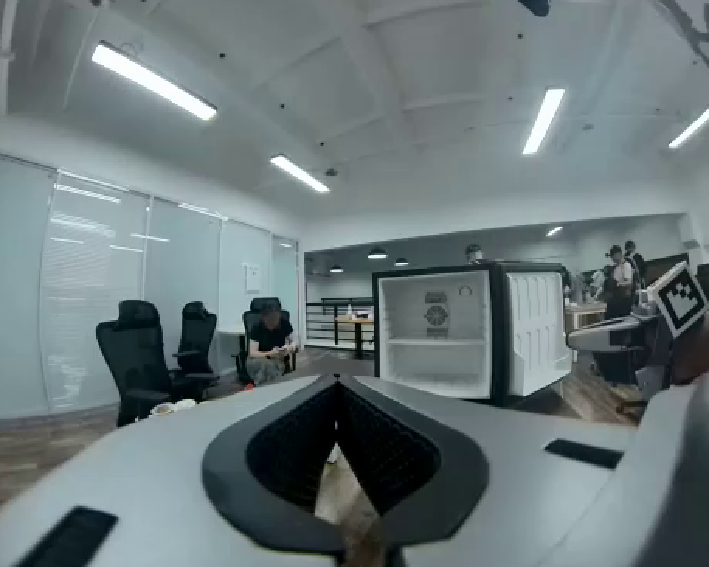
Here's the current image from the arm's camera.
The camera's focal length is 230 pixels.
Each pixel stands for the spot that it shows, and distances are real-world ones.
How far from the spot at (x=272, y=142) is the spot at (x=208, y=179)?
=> 1.17 meters
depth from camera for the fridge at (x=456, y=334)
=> 0.94 meters
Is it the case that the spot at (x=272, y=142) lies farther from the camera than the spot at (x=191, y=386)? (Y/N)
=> Y
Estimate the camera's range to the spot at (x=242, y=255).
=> 3.52 meters
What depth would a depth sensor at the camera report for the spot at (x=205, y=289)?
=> 2.86 meters
